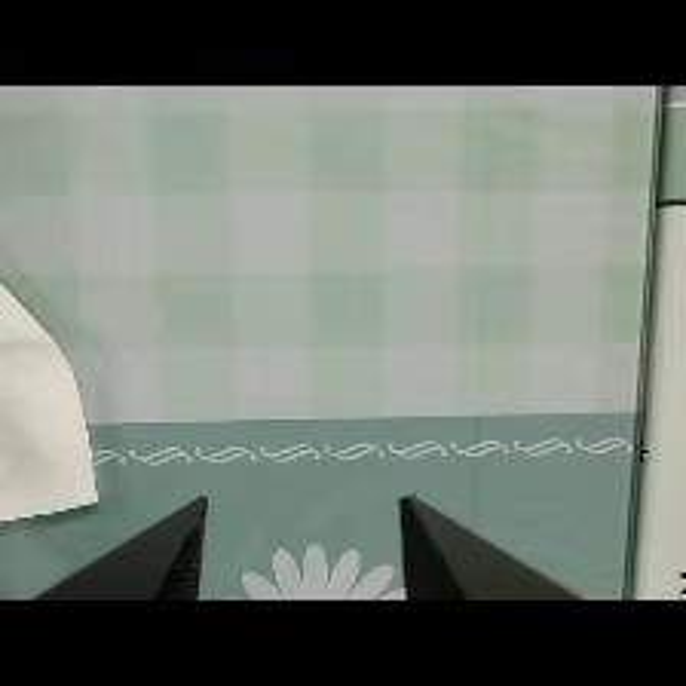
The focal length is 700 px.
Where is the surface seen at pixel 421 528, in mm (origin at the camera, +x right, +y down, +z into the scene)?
(30, 36, 174)

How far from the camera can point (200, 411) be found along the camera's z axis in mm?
388

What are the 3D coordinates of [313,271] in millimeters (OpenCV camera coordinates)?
(9, -59, 378)

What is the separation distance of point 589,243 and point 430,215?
0.090 metres

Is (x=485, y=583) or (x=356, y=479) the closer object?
(x=485, y=583)

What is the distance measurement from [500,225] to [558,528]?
0.180 metres

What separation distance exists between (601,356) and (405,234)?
0.435 feet

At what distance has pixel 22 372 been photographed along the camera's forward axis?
1.238ft

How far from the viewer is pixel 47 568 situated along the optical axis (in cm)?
39.7

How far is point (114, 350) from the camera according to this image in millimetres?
378

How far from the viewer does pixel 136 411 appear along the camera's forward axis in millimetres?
386

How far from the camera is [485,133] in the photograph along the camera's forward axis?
36.9cm

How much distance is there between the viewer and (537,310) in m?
0.390

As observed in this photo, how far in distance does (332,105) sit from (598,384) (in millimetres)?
214

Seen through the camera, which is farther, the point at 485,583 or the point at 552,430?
the point at 552,430

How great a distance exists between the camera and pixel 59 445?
38.5 centimetres

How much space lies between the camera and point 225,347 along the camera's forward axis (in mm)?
382

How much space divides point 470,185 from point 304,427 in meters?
0.158

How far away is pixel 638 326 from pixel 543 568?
151 millimetres

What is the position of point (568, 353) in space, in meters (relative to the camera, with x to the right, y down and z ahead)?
(0.152, -0.016, 0.396)

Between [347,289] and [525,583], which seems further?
[347,289]
